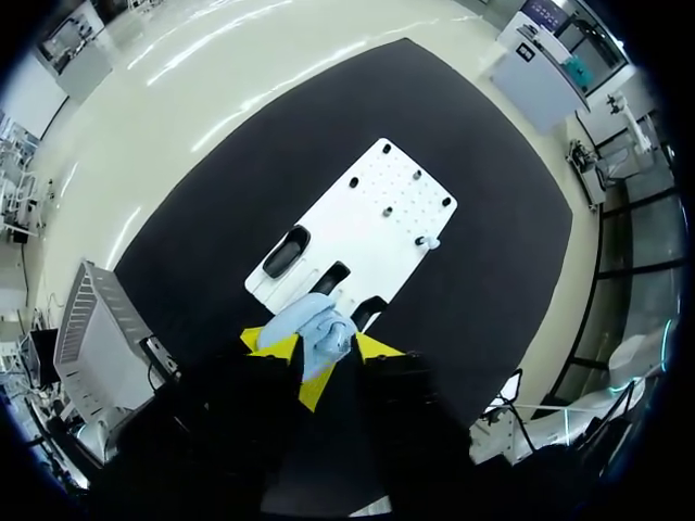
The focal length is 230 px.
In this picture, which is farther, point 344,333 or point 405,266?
point 405,266

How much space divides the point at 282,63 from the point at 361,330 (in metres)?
0.511

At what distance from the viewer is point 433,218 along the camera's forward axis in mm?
312

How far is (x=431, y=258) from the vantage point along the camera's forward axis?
1.010 feet

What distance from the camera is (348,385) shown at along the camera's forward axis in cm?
27.3

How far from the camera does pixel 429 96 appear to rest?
356 mm

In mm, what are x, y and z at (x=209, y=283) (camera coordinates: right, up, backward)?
(-169, -41, -276)

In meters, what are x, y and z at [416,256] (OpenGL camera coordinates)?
(0.112, -0.004, -0.302)

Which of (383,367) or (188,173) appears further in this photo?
(188,173)

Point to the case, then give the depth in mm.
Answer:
(317,327), 110 mm

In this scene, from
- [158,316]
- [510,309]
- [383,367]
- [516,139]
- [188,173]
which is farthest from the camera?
[516,139]

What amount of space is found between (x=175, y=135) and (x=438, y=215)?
482 mm

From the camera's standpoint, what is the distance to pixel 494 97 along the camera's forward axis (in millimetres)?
508

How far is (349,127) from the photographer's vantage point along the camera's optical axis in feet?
1.064

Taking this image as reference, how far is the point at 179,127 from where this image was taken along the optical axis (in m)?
0.315

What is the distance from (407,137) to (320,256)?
0.244m

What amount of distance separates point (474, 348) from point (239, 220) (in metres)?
0.406

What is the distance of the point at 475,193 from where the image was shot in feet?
1.091
